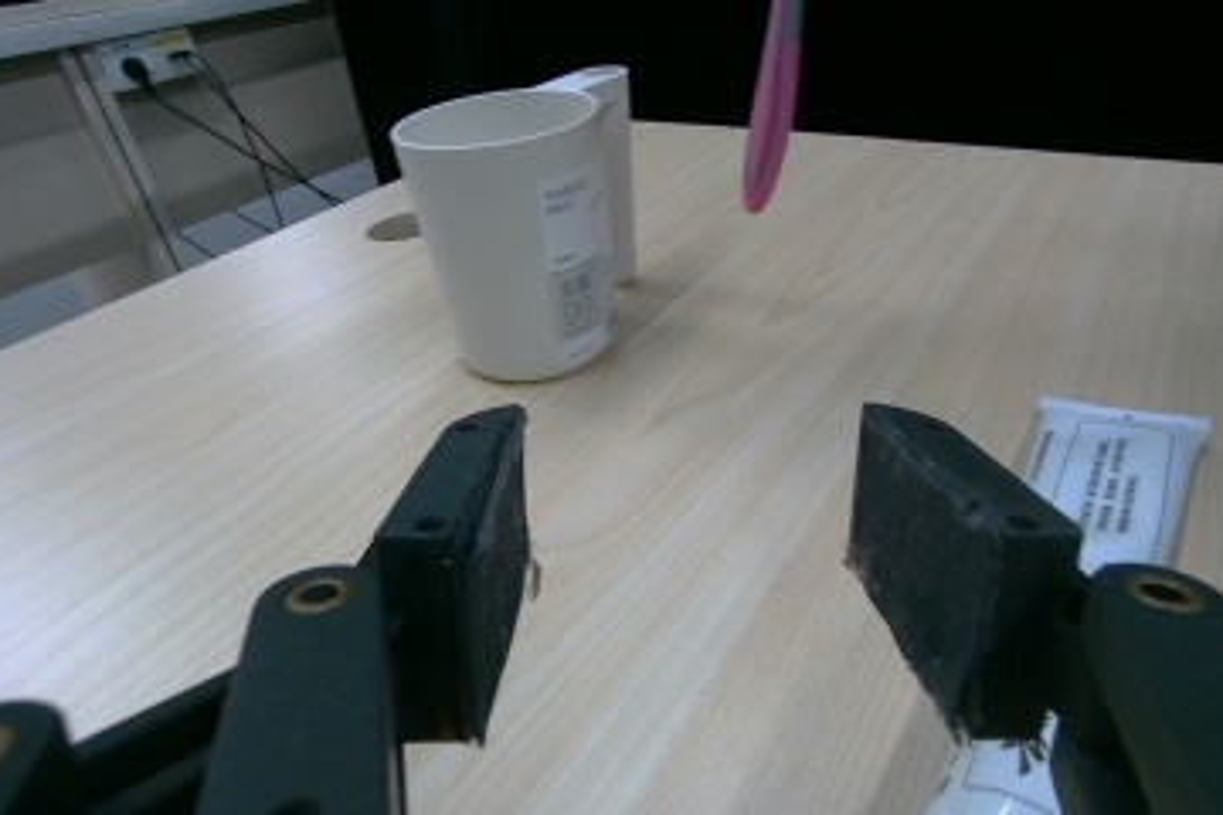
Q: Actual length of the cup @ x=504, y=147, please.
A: 11.4 centimeters
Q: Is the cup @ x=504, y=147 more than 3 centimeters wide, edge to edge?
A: Yep
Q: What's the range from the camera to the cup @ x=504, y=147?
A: 23.8 centimeters
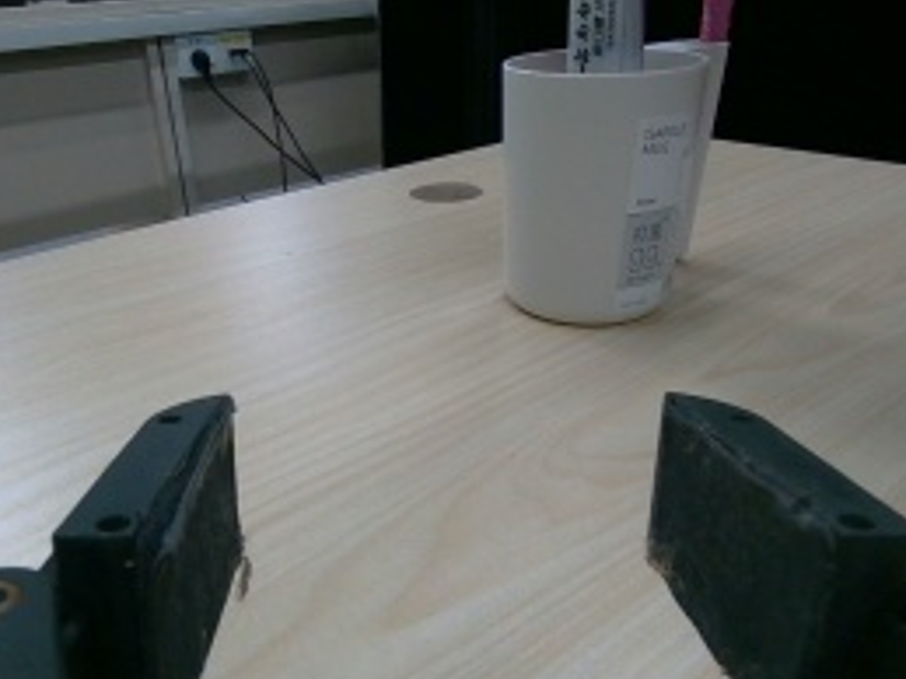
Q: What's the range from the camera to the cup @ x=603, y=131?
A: 26.5 centimeters
